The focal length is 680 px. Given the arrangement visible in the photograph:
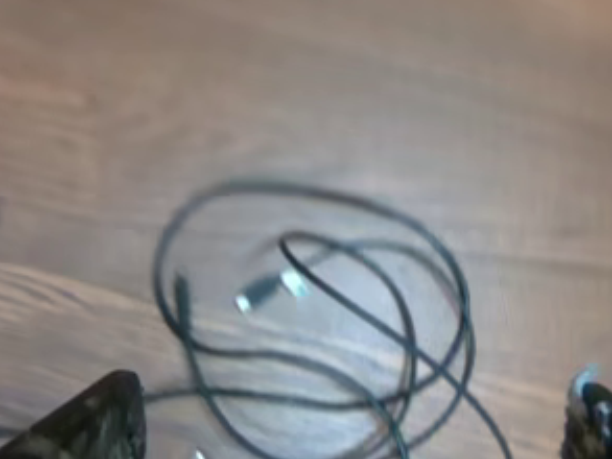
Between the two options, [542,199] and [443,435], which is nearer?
[443,435]

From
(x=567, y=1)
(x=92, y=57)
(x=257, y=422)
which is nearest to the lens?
(x=257, y=422)

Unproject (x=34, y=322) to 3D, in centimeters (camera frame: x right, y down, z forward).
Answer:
(-16.7, 5.7, 44.2)

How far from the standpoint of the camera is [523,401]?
47.4 centimetres

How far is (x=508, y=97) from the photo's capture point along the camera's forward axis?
52.1cm

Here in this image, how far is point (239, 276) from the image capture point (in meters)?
0.47

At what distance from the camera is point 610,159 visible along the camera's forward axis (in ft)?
1.71

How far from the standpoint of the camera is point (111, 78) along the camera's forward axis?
1.573ft

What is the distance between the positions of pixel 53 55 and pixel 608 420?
18.56 inches

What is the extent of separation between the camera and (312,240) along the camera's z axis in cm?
47.6

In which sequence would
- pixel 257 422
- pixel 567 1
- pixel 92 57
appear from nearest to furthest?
pixel 257 422
pixel 92 57
pixel 567 1

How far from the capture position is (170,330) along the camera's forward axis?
0.45m

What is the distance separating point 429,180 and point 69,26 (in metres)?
0.28

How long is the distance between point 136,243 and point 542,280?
28.9 centimetres

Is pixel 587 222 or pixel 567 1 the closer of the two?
pixel 587 222

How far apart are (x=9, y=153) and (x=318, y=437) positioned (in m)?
0.27

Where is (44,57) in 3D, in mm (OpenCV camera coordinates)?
(-179, -120, 476)

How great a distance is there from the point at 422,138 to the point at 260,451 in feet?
0.81

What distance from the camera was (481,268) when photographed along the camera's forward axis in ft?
1.60

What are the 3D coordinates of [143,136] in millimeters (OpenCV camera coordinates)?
(-111, -65, 475)

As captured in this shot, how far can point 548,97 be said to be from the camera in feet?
1.73

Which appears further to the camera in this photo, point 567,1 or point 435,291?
point 567,1

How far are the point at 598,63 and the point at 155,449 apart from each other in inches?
17.49
